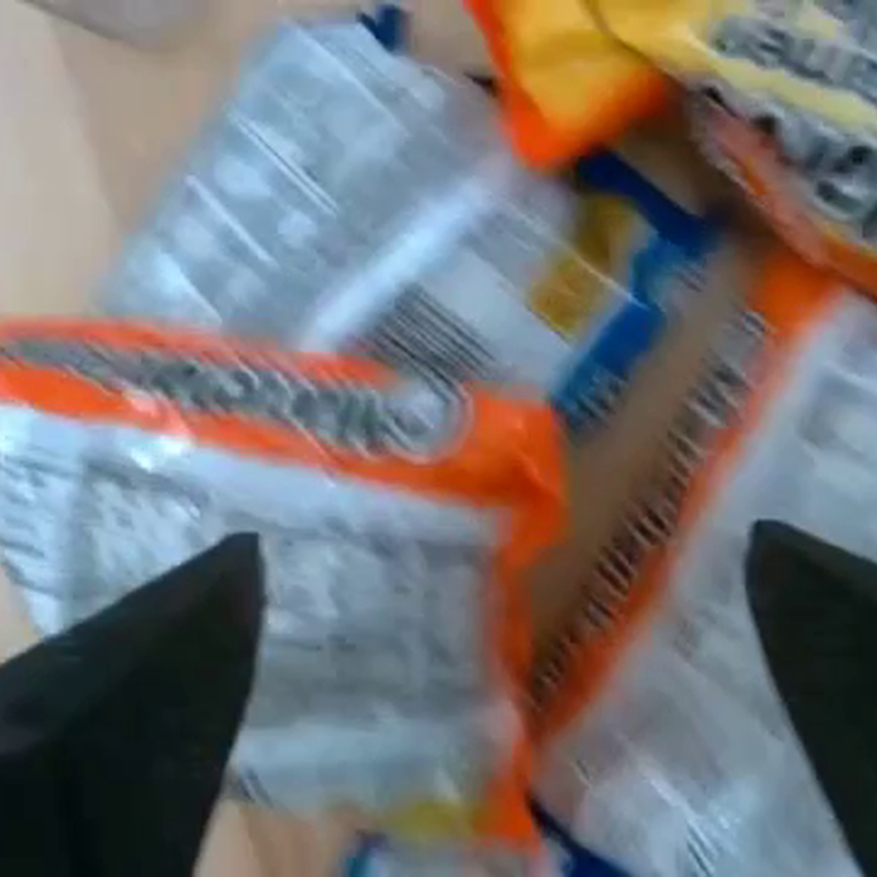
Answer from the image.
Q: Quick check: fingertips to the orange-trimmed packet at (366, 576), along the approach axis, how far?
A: 2.5 cm
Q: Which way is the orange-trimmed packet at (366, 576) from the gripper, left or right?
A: left
